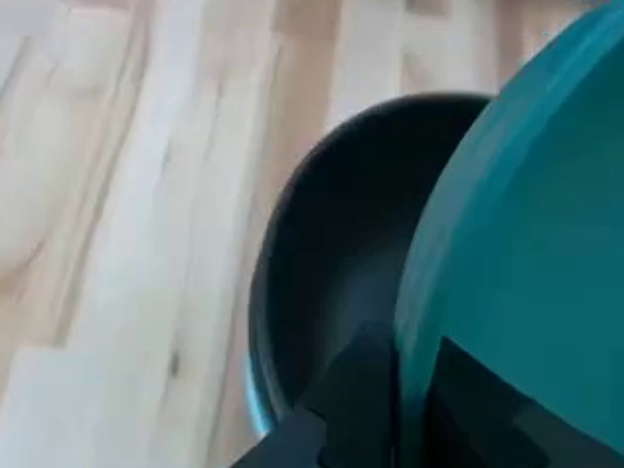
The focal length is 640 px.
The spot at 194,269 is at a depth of 335 mm.
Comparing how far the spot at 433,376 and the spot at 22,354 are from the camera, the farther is the spot at 22,354.
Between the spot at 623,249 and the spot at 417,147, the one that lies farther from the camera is the spot at 417,147.
